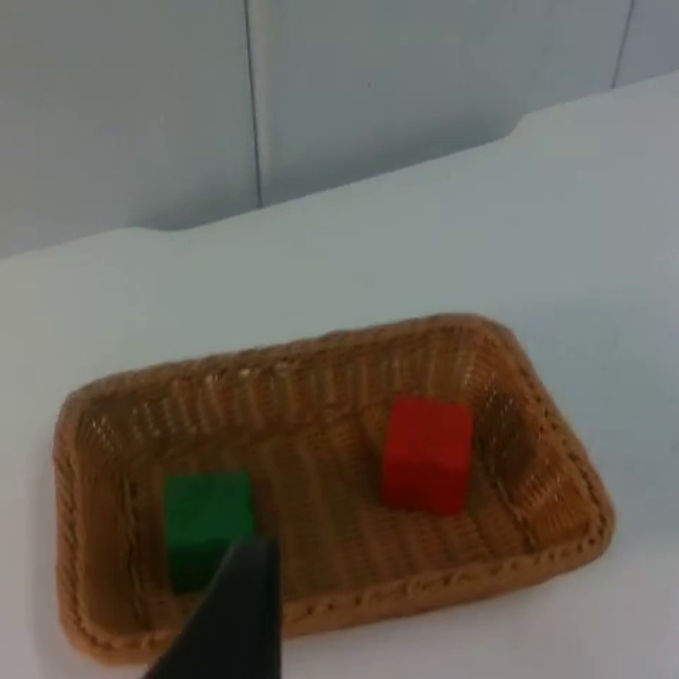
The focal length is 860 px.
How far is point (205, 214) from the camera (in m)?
0.799
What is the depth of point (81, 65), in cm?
65.8
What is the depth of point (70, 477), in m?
0.491
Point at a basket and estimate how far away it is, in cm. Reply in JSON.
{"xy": [293, 413], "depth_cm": 57.5}
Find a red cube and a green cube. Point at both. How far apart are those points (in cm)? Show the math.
Red cube: at (429, 434), depth ≈ 50.6 cm
Green cube: at (208, 517), depth ≈ 47.2 cm
Gap across the image ≈ 13.2 cm
Depth gap = 50.6 − 47.2 = 3.4 cm
Straight-line distance = √(gap across the image² + depth gap²) = √(13.2² + 3.4²) = 13.6 cm
